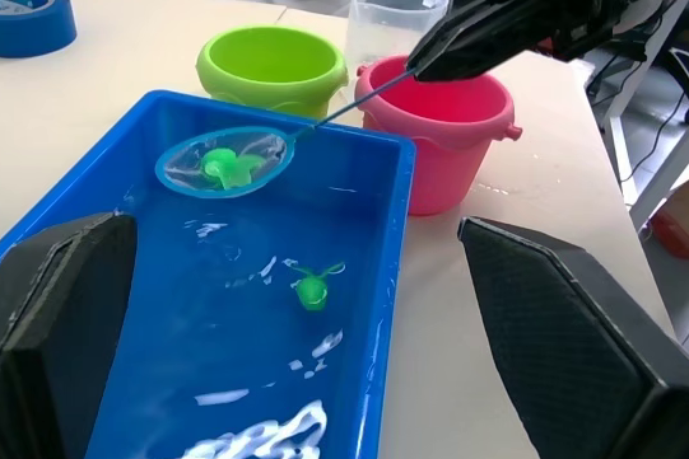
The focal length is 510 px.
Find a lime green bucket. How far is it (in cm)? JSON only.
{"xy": [270, 68], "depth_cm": 44.4}
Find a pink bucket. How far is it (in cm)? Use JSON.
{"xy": [446, 126], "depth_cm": 31.0}
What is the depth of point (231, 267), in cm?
31.3
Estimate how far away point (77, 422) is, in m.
0.067
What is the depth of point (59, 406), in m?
0.061
